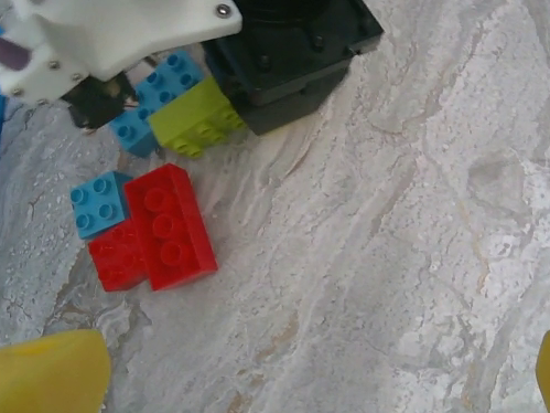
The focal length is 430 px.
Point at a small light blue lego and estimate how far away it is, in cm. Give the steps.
Pixel: (97, 200)
Endpoints: (91, 180), (114, 225)
Span in pixels = √((114 - 91)² + (225 - 180)²) = 51 px
True span ≈ 3.1 cm
Distance = focal length × true span / span in pixels = 430 × 3.1 / 51 = 26.1 cm
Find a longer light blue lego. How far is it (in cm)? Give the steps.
Pixel: (179, 73)
Endpoints: (123, 148), (190, 58)
Span in pixels = √((190 - 123)² + (148 - 58)²) = 112 px
True span ≈ 6.7 cm
Distance = focal length × true span / span in pixels = 430 × 6.7 / 112 = 25.7 cm
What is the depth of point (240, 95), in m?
0.182
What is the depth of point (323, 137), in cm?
24.9
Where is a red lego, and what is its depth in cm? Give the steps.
Pixel: (173, 241)
Endpoints: (151, 172), (186, 282)
Span in pixels = √((186 - 151)² + (282 - 172)²) = 115 px
True span ≈ 6.5 cm
Distance = focal length × true span / span in pixels = 430 × 6.5 / 115 = 24.3 cm
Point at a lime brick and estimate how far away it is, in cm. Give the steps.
Pixel: (197, 120)
Endpoints: (177, 97), (210, 145)
Span in pixels = √((210 - 177)² + (145 - 97)²) = 58 px
True span ≈ 3.4 cm
Distance = focal length × true span / span in pixels = 430 × 3.4 / 58 = 25.2 cm
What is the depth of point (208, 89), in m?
0.236
